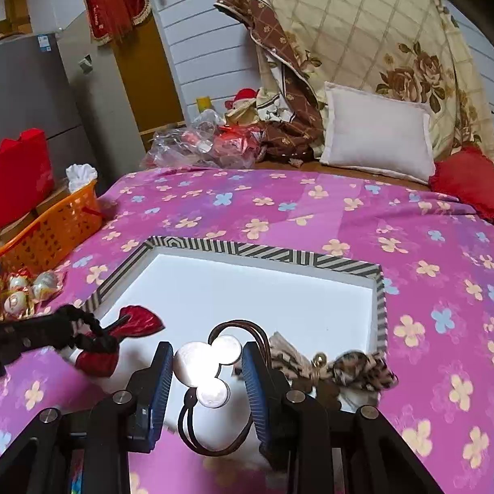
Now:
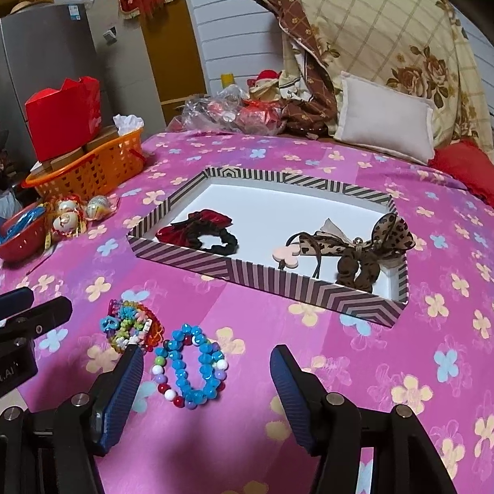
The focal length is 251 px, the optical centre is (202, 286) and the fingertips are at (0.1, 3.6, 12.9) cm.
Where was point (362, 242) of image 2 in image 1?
[324, 363]
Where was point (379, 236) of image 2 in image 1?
[343, 370]
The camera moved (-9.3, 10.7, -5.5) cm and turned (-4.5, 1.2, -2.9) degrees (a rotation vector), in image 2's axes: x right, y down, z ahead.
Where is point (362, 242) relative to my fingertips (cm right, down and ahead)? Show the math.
Same point in image 1: (324, 363)
Lens distortion: too large to triangulate
Depth by eye ≈ 25.5 cm
Right of the camera ≈ 19.4 cm
Down from the camera ≈ -5.4 cm
From the fingertips = (right, down, depth) − fingertips = (19.4, -5.4, 25.5) − (0.1, 3.6, 12.9) = (19.3, -9.0, 12.6) cm
Between the fingers? no
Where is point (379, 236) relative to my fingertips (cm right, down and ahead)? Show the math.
Same point in image 1: (343, 370)
Lens distortion: too large to triangulate
Depth by eye ≈ 21.7 cm
Right of the camera ≈ 19.0 cm
Down from the camera ≈ -5.3 cm
From the fingertips = (right, down, depth) − fingertips = (19.0, -5.3, 21.7) − (0.1, 3.6, 12.9) = (18.9, -8.9, 8.8) cm
Between the fingers? no
